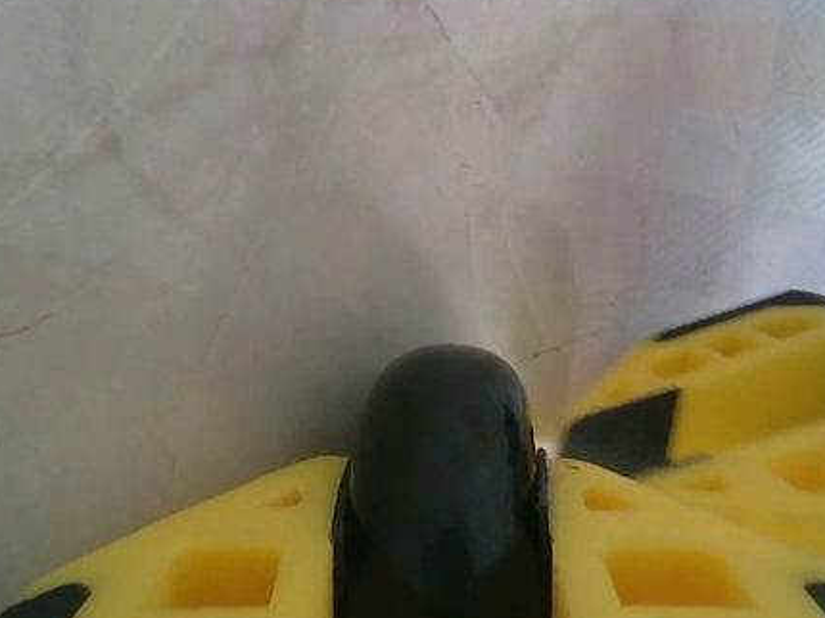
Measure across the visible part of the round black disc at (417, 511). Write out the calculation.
Physical size: about 2.2 cm
Opposite edges: (336, 511), (545, 511)
Size in the image = 545 - 336 = 209 px
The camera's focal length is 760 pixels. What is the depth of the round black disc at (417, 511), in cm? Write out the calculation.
Distance = focal length * physical size / size in the image = 760 * 2.2 / 209 = 8.0 cm
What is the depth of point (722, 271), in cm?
20.9
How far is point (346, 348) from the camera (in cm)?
10.0
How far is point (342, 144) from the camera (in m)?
0.093
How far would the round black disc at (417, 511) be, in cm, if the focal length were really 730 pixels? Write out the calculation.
Distance = focal length * physical size / size in the image = 730 * 2.2 / 209 = 7.7 cm
